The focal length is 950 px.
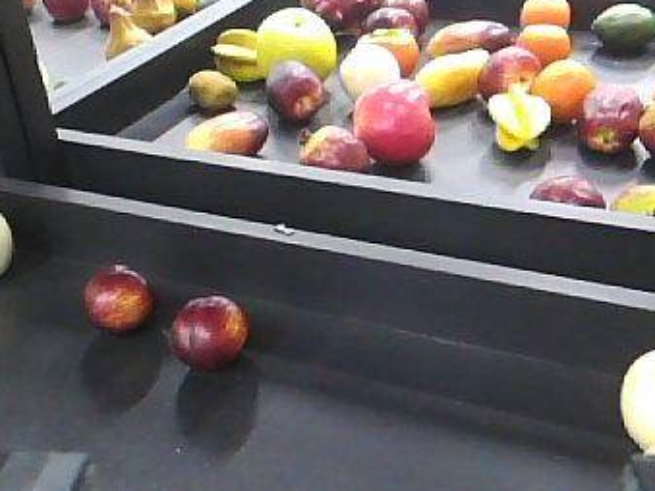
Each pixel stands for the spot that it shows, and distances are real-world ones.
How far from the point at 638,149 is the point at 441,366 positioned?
0.471 metres

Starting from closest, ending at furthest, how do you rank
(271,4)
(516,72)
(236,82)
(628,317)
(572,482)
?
1. (572,482)
2. (628,317)
3. (516,72)
4. (236,82)
5. (271,4)

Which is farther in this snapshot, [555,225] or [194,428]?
[555,225]

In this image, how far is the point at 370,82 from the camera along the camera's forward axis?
4.032 feet

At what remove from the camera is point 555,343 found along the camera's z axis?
2.536 feet

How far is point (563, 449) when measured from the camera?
2.280 feet

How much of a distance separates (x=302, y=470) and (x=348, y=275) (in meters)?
0.202

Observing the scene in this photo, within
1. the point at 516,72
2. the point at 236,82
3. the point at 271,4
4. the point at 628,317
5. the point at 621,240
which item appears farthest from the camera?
the point at 271,4

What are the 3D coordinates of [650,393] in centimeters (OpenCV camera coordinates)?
(22.3, 10.3, 65.1)

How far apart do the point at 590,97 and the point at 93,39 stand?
0.884 m

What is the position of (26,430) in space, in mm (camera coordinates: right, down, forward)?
(-238, 146, 759)

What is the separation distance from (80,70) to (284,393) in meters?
0.879

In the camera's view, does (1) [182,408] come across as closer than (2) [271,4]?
Yes

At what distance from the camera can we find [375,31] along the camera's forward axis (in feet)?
4.374

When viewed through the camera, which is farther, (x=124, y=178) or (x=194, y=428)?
(x=124, y=178)

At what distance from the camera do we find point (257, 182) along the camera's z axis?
97.7 centimetres

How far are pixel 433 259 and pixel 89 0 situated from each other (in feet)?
3.742

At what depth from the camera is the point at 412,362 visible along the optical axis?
799 mm

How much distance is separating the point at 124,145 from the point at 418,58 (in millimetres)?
462

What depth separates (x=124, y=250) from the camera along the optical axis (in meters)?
0.946

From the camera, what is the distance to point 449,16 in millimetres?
1535

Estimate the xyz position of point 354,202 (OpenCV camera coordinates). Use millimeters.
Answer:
(27, -43, 935)

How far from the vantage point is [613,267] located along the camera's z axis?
84.2cm
